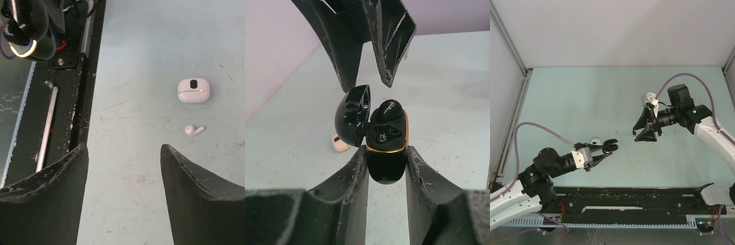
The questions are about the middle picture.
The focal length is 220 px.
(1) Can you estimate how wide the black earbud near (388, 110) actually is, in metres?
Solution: Somewhere near 0.015 m.
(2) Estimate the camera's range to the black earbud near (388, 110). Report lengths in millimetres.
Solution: Roughly 129 mm from the viewpoint.
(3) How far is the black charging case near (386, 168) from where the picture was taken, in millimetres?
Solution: The depth is 116 mm.
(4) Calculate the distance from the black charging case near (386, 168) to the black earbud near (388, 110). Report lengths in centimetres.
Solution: They're about 3.4 cm apart.
